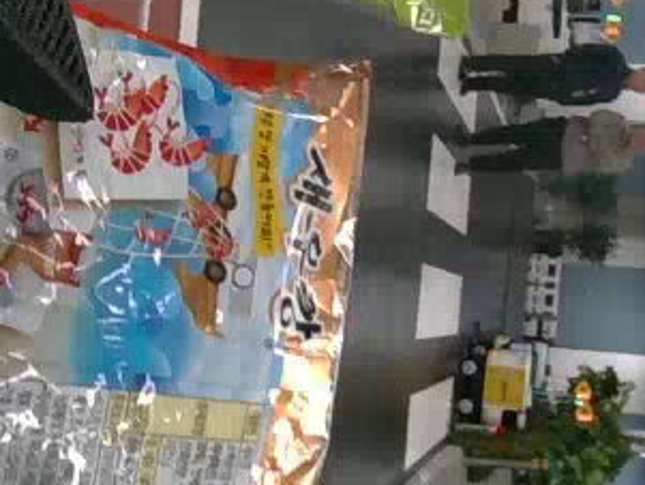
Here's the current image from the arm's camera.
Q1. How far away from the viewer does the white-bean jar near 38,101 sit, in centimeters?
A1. The camera can't see the white-bean jar from here.

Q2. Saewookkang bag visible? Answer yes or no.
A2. Yes.

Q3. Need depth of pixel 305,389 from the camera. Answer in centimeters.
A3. 23.7cm.

